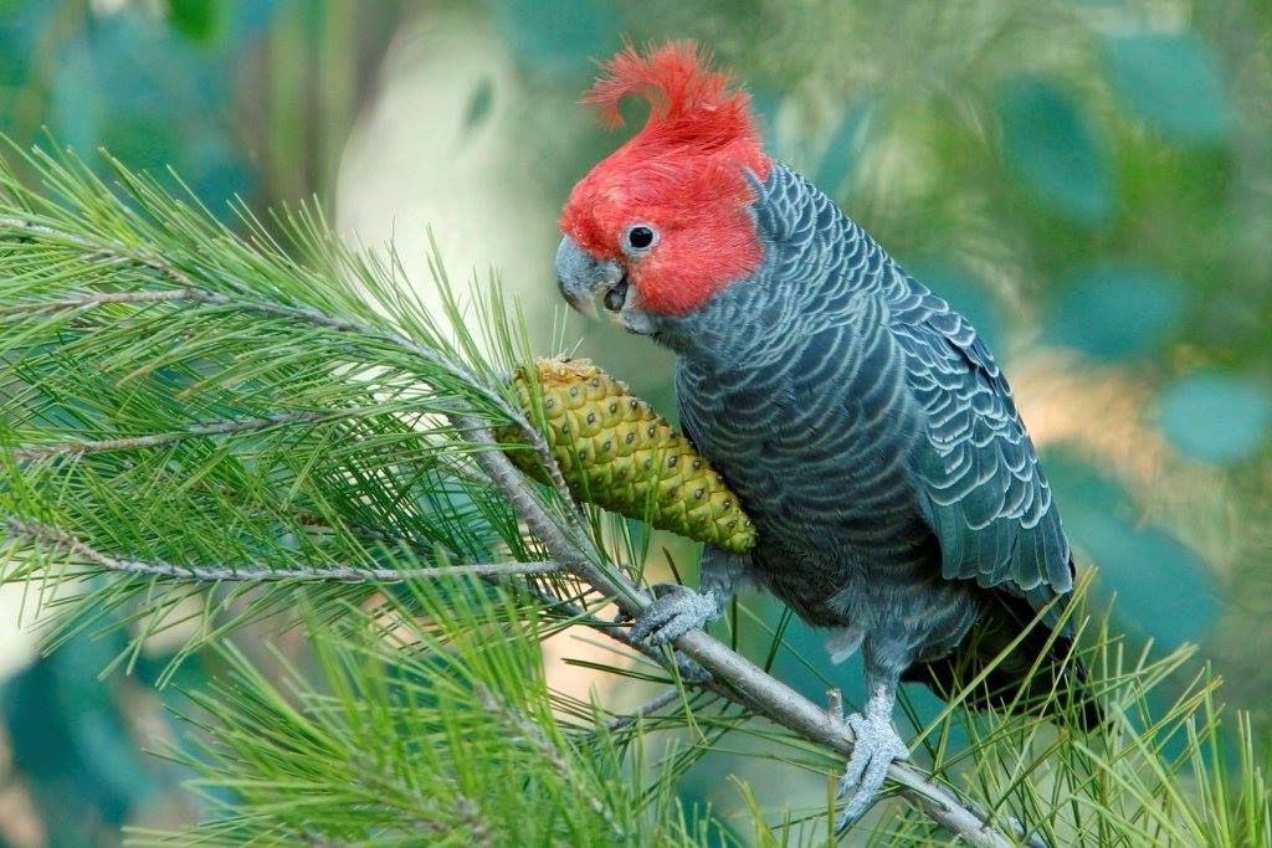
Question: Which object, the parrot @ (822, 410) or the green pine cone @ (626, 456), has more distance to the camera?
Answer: parrot

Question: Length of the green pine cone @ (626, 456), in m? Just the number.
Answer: 0.092

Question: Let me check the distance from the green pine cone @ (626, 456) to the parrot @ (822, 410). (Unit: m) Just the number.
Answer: 0.132

